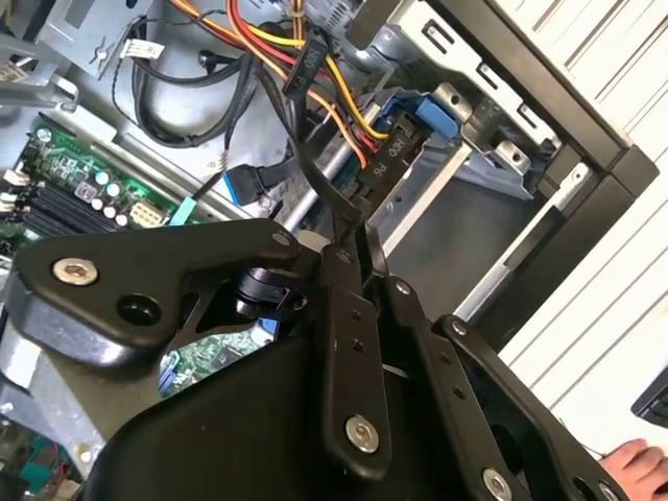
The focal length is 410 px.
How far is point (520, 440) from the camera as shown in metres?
0.092

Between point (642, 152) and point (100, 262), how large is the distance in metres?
0.189

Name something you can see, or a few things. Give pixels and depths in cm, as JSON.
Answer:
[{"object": "black power plug", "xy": [384, 158], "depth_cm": 15.6}]

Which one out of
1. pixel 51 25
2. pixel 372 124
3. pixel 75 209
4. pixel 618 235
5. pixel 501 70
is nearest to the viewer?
pixel 501 70

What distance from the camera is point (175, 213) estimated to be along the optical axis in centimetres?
28.2

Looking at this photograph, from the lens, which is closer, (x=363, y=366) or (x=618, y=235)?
(x=363, y=366)

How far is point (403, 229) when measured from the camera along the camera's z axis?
178mm

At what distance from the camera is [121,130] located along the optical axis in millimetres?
290

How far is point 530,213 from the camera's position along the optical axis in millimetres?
177

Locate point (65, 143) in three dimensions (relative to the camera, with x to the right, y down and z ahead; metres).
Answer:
(-0.181, -0.072, 0.276)

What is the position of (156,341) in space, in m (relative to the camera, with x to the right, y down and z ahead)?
(-0.028, 0.015, 0.066)

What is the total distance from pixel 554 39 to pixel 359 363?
1.145ft

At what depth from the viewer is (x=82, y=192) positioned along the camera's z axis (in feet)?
0.916

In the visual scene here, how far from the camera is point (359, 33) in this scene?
0.140 m

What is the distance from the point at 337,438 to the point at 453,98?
0.142m

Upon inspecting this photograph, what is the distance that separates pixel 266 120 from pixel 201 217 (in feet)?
0.286

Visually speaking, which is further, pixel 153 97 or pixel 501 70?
pixel 153 97

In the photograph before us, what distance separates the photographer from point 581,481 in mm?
80
